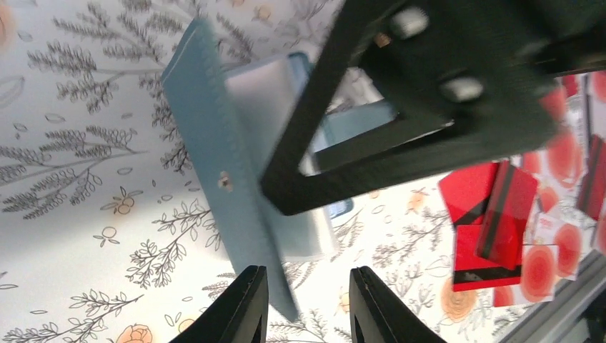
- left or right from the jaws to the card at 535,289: Right.
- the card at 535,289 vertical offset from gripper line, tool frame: 151 mm down.
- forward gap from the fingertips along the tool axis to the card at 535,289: 145 mm.
